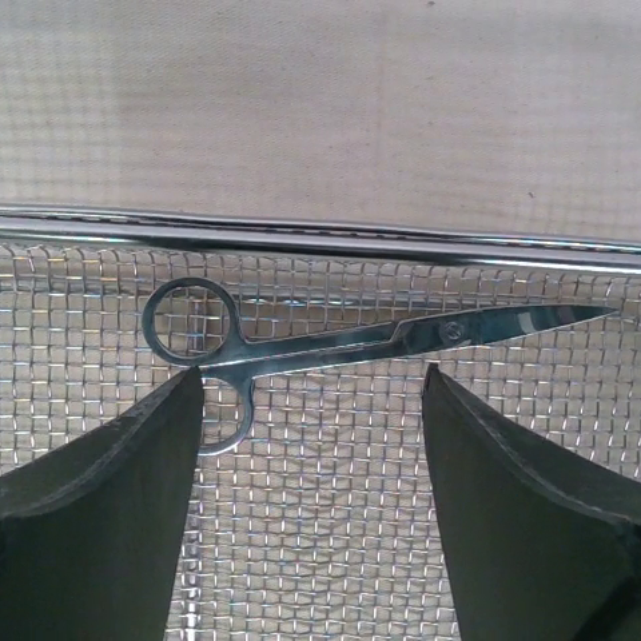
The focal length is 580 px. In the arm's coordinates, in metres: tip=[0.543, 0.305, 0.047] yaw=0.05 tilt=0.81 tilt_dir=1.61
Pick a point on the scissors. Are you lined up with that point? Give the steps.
Scissors: pixel (346, 341)
Going straight down, the gripper lands at: (311, 372)
Gap right in the image ≈ 0.010 m
Gap up in the image ≈ 0.009 m
Image right, in the arm's axes = (cos(yaw), sin(yaw)) = (cos(0.05), sin(0.05)) = (0.999, 0.050)
Image up, in the arm's axes = (-sin(yaw), cos(yaw)) = (-0.050, 0.999)
Move = gap right × image right + gap up × image up = 0.010 × (0.999, 0.050) + 0.009 × (-0.050, 0.999) = (0.010, 0.009) m
New position = tip + move = (0.543, 0.305) + (0.010, 0.009) = (0.553, 0.314) m
Distance to move = √(0.010² + 0.009²) = 0.013 m
Lined up (within 0.02 m)? 0.013 < 0.02, so yes
